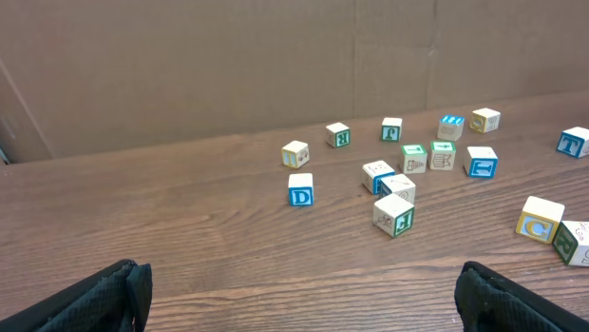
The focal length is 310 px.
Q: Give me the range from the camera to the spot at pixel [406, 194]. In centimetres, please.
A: 36.1 centimetres
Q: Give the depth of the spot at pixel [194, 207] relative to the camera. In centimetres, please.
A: 41.8 centimetres
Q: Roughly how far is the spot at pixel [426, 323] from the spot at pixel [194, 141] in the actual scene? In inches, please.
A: 20.5 inches
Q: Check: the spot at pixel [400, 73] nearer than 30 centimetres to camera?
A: No
